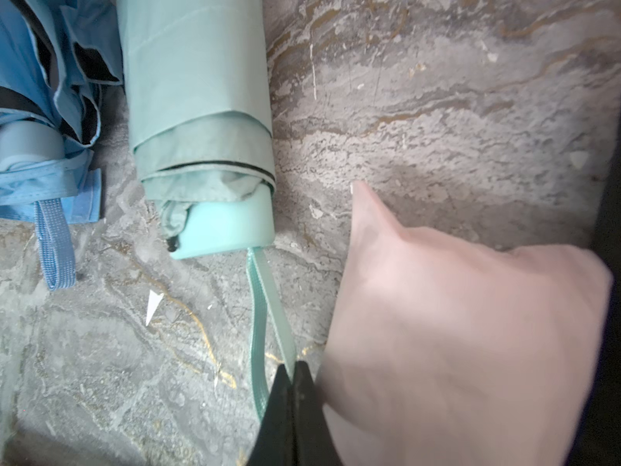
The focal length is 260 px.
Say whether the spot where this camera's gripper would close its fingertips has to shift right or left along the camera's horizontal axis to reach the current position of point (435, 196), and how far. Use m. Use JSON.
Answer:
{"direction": "right", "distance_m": 0.056}

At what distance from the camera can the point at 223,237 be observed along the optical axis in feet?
0.29

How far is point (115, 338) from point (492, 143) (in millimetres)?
214

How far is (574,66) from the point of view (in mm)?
101

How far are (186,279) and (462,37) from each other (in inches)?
6.58

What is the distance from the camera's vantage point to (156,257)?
14.6 cm

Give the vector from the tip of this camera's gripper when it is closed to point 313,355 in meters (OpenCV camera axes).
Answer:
(0.006, 0.002, 0.023)

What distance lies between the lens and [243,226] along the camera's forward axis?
91 millimetres

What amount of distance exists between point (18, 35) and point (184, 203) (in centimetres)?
16.4

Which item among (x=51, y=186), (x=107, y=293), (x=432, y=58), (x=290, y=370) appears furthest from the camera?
(x=107, y=293)

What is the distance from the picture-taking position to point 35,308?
6.77 inches

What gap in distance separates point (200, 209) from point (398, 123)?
8.9cm

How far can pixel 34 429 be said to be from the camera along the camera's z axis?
0.542ft

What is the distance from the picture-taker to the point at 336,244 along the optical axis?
11.9cm

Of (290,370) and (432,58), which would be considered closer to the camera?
(290,370)

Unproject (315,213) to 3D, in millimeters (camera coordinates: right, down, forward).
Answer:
(2, -8, 122)

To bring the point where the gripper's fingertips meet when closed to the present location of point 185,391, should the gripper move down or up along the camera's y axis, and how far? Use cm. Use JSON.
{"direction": "down", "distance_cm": 2.9}

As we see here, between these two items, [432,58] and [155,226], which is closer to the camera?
[432,58]

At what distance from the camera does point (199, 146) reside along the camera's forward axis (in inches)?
3.52

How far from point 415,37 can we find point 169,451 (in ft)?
0.74

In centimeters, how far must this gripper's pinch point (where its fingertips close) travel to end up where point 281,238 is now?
5.7

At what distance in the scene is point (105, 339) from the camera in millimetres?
153

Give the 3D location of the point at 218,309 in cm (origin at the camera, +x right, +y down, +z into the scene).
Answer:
(-4.8, 3.7, 13.3)

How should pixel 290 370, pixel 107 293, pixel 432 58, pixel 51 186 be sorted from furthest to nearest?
pixel 107 293 > pixel 51 186 > pixel 432 58 > pixel 290 370

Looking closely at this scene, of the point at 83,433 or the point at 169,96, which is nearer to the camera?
the point at 169,96

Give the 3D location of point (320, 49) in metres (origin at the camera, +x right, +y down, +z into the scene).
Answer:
(0.005, -0.083, 0.127)

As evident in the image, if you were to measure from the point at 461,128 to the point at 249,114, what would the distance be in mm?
85
